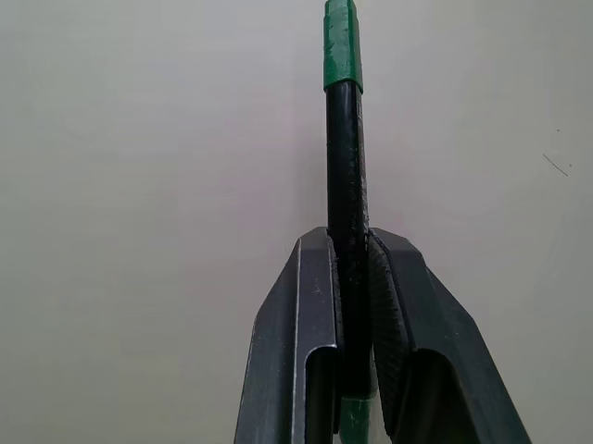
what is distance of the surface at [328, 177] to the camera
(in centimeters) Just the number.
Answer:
9.7
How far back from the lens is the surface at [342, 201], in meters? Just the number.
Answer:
0.092
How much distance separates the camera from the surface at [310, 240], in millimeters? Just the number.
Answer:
85
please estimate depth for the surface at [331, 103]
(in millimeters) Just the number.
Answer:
99
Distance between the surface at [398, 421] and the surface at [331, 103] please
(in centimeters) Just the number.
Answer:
7.7
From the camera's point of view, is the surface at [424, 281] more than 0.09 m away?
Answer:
No.
